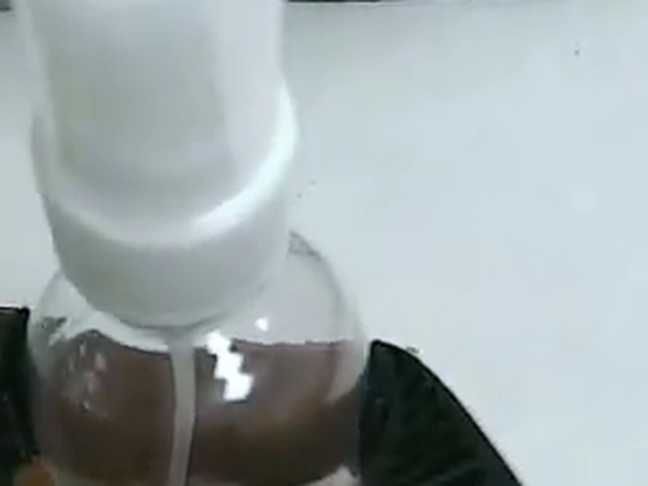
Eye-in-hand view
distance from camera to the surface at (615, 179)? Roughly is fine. About 255 millimetres.
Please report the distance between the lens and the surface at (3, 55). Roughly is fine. About 295 millimetres.
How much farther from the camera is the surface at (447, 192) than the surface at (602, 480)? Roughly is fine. About 53 millimetres.
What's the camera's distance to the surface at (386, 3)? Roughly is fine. About 305 millimetres.
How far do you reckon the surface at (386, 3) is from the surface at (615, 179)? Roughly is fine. About 95 millimetres.
